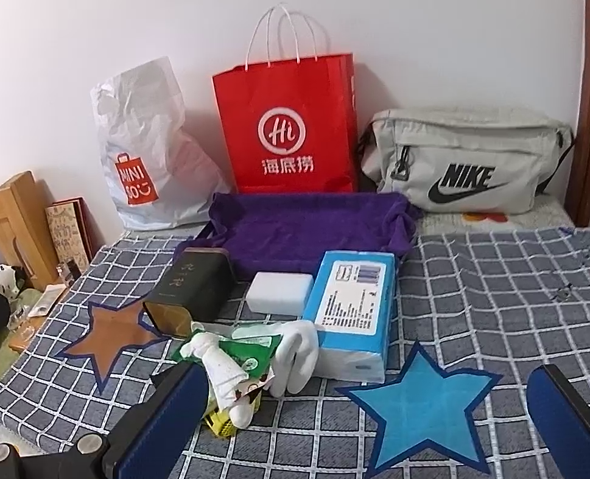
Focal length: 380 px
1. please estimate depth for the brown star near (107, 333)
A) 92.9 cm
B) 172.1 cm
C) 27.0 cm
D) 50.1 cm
D)
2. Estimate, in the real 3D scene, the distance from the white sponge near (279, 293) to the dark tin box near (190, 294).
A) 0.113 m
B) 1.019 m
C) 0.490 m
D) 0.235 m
A)
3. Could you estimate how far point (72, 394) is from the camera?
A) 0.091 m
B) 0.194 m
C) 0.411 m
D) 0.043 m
C)
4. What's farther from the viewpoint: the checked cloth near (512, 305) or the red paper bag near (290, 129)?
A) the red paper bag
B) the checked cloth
A)
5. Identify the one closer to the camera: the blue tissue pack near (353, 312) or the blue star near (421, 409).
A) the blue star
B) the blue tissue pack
A)
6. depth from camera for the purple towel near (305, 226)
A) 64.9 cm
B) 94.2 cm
A)
